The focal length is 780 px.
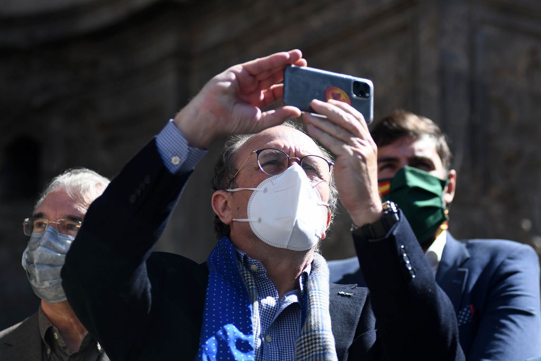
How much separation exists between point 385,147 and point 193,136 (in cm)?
170

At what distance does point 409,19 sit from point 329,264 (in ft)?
9.39

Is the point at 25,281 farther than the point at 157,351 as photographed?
Yes

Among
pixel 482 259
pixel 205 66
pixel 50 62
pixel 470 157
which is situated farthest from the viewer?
pixel 50 62

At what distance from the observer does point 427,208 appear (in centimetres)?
364

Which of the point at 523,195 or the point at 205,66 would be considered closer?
the point at 523,195

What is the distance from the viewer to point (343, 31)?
678 cm

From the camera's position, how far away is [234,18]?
804cm

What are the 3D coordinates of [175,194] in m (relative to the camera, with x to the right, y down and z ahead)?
(-0.30, 0.04, 2.43)

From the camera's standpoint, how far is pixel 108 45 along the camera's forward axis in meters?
9.43

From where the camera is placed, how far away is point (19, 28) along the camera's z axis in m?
9.77

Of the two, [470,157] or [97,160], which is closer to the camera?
[470,157]

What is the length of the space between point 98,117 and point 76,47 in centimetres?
98

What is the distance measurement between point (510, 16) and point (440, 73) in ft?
2.76

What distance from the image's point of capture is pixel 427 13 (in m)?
6.04

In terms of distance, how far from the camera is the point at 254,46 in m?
7.70

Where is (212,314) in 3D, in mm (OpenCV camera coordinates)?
(-192, 443, 2578)

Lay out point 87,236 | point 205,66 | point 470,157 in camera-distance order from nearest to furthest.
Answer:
point 87,236 → point 470,157 → point 205,66

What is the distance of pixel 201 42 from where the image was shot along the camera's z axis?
840cm

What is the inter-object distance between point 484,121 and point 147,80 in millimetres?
4248

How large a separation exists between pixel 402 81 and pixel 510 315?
11.0 ft

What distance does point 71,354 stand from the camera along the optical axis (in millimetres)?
3094

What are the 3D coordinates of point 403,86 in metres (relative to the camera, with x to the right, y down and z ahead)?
(1.06, -0.75, 6.21)
